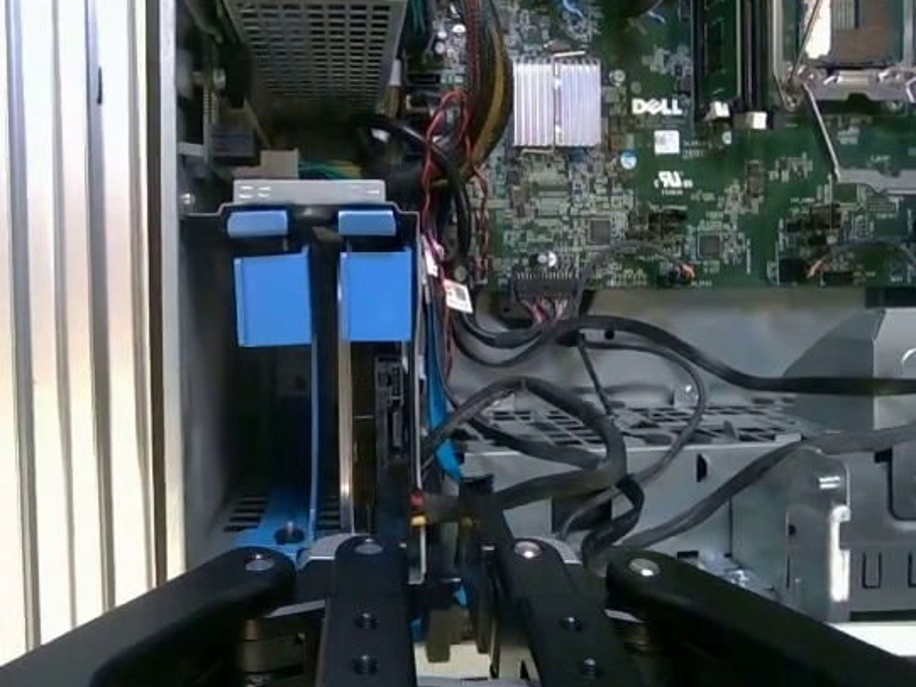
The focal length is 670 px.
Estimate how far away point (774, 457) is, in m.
0.235
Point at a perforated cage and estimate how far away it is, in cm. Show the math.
Position in the image: (320, 48)
Edges: (251, 54), (395, 54)
Size in pixels = 395 - 251 = 144 px
Real size ≈ 5.0 cm
Depth = focal length × real size / size in pixels = 670 × 5.0 / 144 = 23.3 cm
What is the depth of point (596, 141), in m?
0.332
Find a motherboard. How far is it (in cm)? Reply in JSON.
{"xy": [715, 122], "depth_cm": 33.7}
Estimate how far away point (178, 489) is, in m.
0.182
